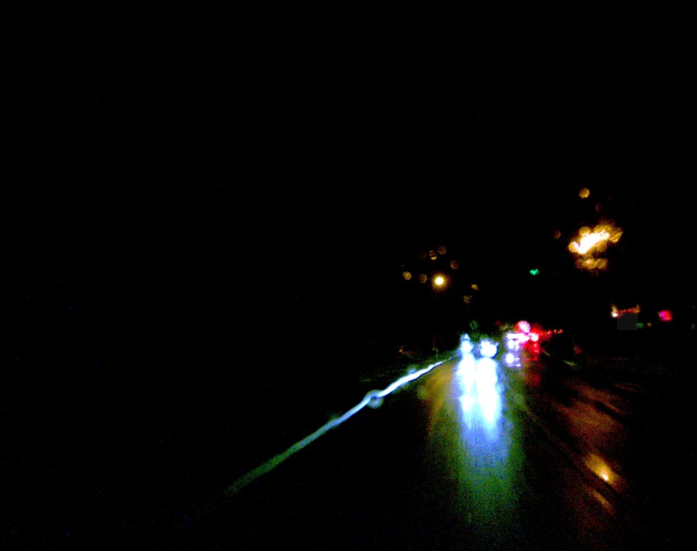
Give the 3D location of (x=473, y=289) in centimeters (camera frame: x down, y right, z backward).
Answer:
(153, 1550, -5314)

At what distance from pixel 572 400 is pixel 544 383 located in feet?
18.8

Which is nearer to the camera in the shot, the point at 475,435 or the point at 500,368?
the point at 475,435

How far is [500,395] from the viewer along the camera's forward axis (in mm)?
15083

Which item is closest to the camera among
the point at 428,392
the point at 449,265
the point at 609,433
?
the point at 609,433

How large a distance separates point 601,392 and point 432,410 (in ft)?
27.7

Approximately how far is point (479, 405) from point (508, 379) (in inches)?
360

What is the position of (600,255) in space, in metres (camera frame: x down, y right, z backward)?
(-1.19, 12.51, -20.19)

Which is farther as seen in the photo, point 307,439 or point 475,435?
point 475,435

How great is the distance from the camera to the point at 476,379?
22630 millimetres

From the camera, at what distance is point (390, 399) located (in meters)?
12.5

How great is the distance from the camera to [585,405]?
11.4 meters

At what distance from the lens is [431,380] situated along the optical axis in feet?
55.2

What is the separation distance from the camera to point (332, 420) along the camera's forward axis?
28.2 feet

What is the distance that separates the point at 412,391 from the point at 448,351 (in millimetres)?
25668

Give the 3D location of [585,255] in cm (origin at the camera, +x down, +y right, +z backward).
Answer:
(-124, 1187, -2050)

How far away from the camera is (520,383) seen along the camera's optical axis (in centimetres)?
1887

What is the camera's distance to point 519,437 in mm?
8055

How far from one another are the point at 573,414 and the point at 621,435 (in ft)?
9.60

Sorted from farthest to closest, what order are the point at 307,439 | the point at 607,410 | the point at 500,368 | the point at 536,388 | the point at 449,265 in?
the point at 449,265 → the point at 500,368 → the point at 536,388 → the point at 607,410 → the point at 307,439

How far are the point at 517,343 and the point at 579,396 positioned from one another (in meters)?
63.1

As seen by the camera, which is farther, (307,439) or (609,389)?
(609,389)

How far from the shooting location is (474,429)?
9.27m
